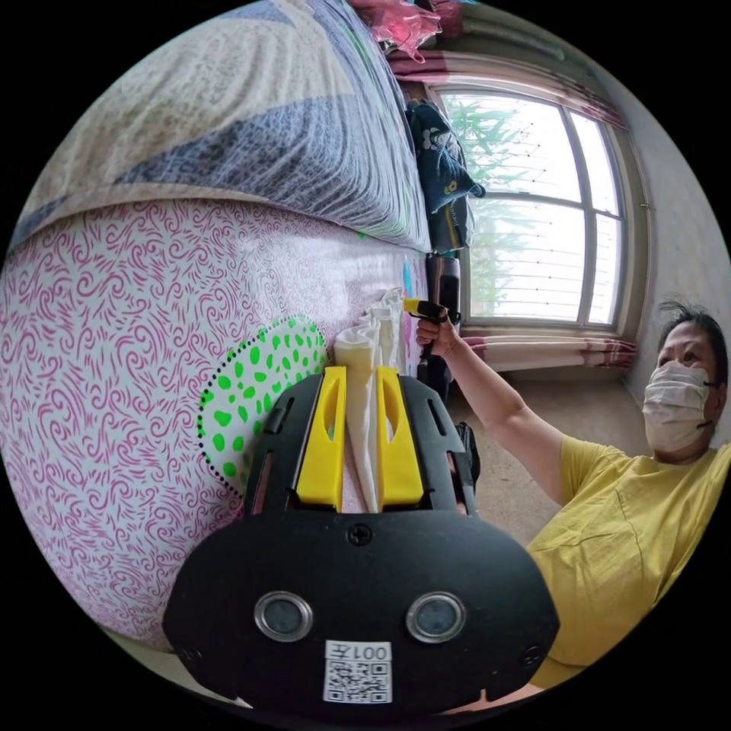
the spot at pixel (554, 291) or the spot at pixel (309, 287) nearer to camera
Answer in a sentence.
Between the spot at pixel (554, 291) and the spot at pixel (309, 287), the one closer to the camera is the spot at pixel (309, 287).
how far away is the spot at pixel (487, 462) from the spot at pixel (452, 227)
Answer in a sentence.
The estimated distance from the spot at pixel (487, 462) to the spot at pixel (452, 227) is 132.8 cm.
The spot at pixel (452, 227) is how far from the camera? Answer in a sentence.
From the lens, the spot at pixel (452, 227) is about 79.3 cm away.
